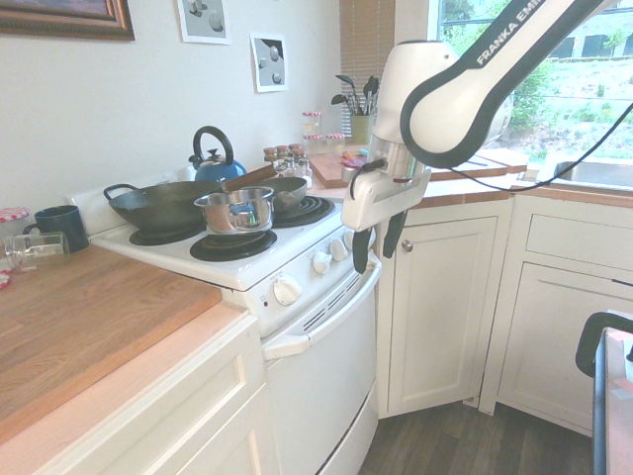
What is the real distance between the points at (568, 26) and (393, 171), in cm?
25.8
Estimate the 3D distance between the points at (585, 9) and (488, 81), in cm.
9.3
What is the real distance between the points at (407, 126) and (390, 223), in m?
0.259
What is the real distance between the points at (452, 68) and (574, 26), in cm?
10.8
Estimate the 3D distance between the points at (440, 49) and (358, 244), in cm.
29.4
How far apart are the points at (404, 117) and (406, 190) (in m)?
0.189
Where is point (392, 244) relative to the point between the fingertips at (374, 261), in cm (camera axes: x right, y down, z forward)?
3.4, -2.9, 1.4
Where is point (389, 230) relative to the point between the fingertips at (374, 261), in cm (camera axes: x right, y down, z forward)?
2.8, -5.5, 1.0
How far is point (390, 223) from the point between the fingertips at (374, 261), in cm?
7.3
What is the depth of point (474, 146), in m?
0.426
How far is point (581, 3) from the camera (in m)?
0.346
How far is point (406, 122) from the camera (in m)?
0.450
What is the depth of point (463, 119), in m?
0.407
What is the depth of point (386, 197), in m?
0.583
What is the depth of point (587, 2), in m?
0.344
